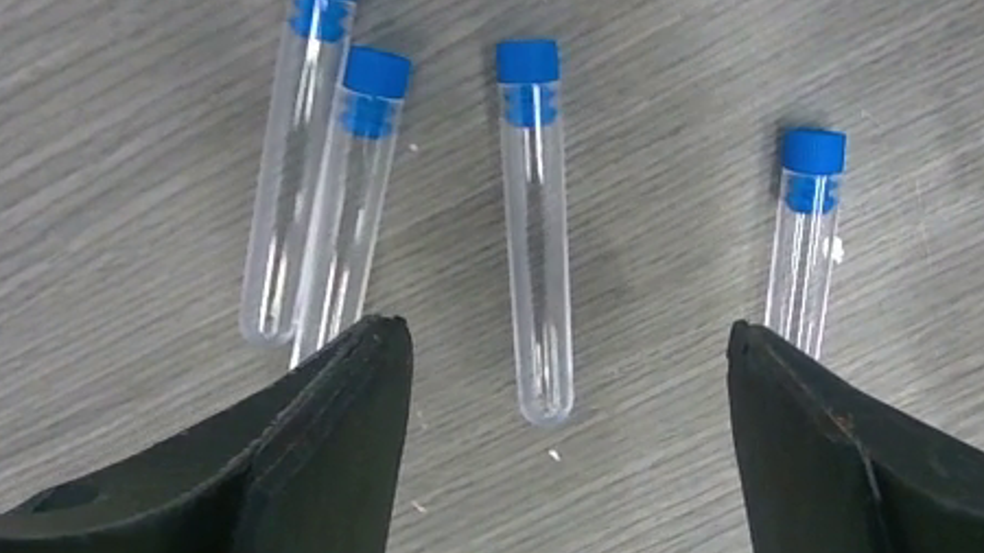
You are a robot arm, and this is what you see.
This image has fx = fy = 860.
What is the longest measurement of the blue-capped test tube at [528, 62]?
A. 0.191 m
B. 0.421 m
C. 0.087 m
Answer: C.
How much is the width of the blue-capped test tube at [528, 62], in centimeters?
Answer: 1.2 cm.
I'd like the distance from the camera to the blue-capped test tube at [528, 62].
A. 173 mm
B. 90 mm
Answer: A.
